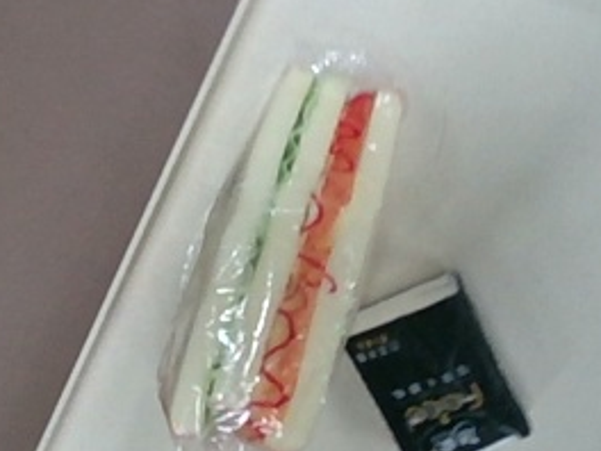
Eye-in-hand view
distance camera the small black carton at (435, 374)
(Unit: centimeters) ~35.4 cm
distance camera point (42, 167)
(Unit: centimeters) ~36.5 cm
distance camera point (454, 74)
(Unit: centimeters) ~34.4 cm
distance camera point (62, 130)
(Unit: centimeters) ~36.0 cm
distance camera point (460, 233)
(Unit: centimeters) ~36.6 cm
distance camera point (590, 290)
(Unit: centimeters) ~37.1 cm
